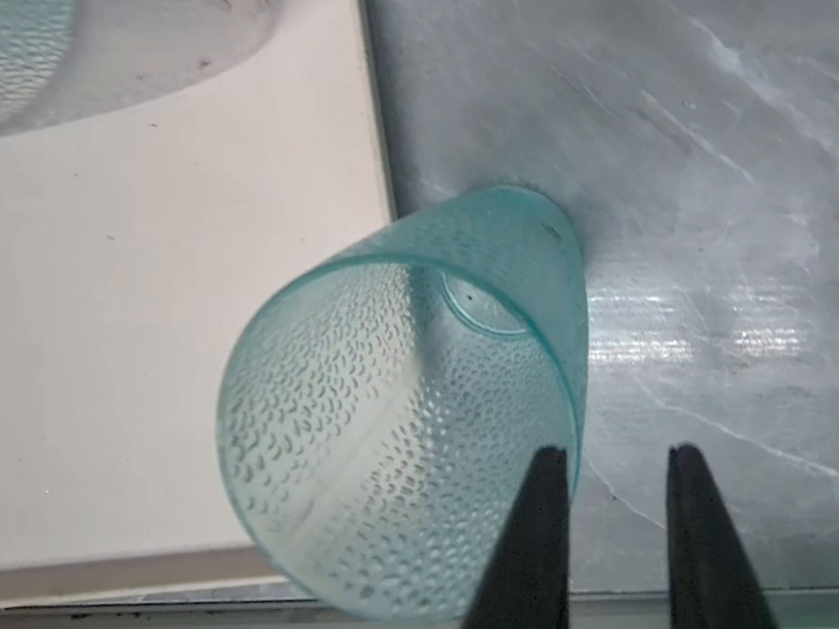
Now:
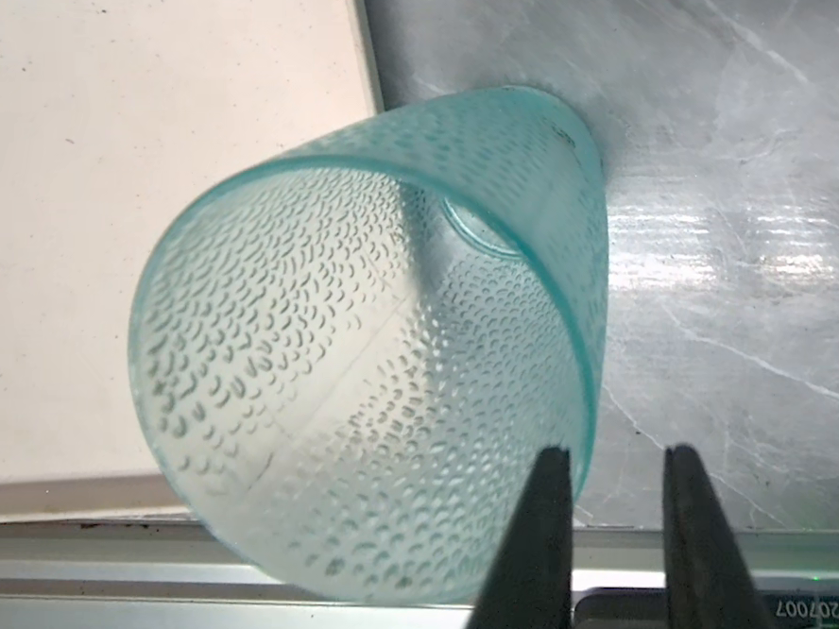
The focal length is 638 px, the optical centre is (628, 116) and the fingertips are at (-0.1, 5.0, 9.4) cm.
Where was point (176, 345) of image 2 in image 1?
[248, 406]
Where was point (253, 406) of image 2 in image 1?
[298, 461]
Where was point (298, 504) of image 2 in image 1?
[334, 542]
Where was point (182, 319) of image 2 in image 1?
[253, 385]
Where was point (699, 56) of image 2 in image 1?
[663, 159]
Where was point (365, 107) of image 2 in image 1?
[380, 205]
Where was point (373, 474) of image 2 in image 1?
[392, 520]
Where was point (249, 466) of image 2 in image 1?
[296, 509]
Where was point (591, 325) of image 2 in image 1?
[580, 386]
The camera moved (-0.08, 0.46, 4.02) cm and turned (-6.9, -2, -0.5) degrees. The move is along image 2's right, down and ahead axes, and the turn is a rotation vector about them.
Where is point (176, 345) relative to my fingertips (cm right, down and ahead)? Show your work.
In image 1: (248, 406)
Lens distortion: small
Without the rotation = (248, 406) rotated by (6.9, 2, 0.5) degrees = (292, 310)
Disparity in x = 292 - 176 = 116 px
Pixels from centre = 292 - 628 = -336 px
Depth = (focal length · move right - pixels from centre · move ahead) / disparity = (638 · (-0.08) - (-336) · 4.02) / 116 = (-51.04 - (-1350.72)) / 116 = 1299.68 / 116 = 11.2 cm
Right of the camera ≈ -7.9 cm
Down from the camera ≈ 3.8 cm
Offset = (right, down, depth) - fingertips = (-7.9, 3.8, 11.2) - (-0.1, 5.0, 9.4) = (-7.8, -1.2, 1.8) cm
Between the fingers? no
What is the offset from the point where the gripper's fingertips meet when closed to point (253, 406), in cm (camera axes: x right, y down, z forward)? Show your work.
In image 1: (298, 461)
Lens distortion: small
Without the rotation = (298, 461) rotated by (6.9, 2, 0.5) degrees = (340, 360)
Disparity in x = 340 - 253 = 87 px
Pixels from centre = 340 - 628 = -288 px
Depth = (focal length · move right - pixels from centre · move ahead) / disparity = (638 · (-0.08) - (-288) · 4.02) / 87 = (-51.04 - (-1157.76)) / 87 = 1106.72 / 87 = 12.7 cm
Right of the camera ≈ -7.4 cm
Down from the camera ≈ 5.5 cm
Offset = (right, down, depth) - fingertips = (-7.4, 5.5, 12.7) - (-0.1, 5.0, 9.4) = (-7.3, 0.5, 3.3) cm
Between the fingers? no
